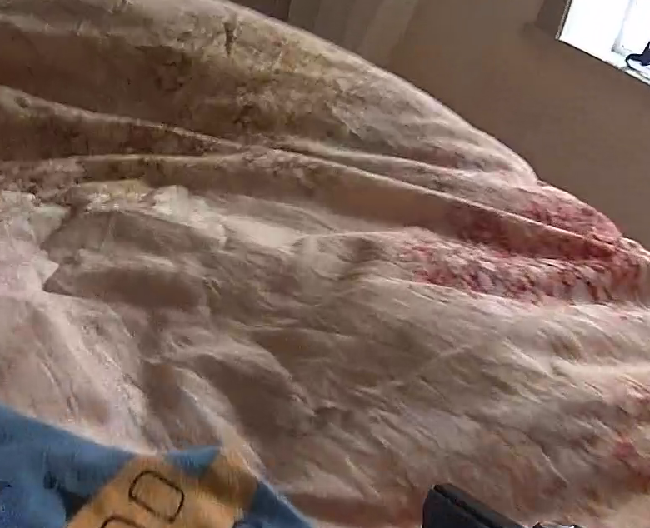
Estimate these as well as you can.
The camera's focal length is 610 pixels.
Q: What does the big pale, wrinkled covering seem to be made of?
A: Soft fabric, perhaps cotton.
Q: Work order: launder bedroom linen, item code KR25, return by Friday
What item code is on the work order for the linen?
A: The item code is KR25.
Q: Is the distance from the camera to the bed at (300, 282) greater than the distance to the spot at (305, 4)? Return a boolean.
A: false
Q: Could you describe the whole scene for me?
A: A rumpled, pale pinkish cover with reddish and brownish patterns or marks fills most of the view, seemingly spread over a bed. A blue and orange-yellow piece of fabric lies in the lower left, and a dark object pokes in at the bottom edge. Behind it is a plain brownish wall with a bright window in the upper right corner.
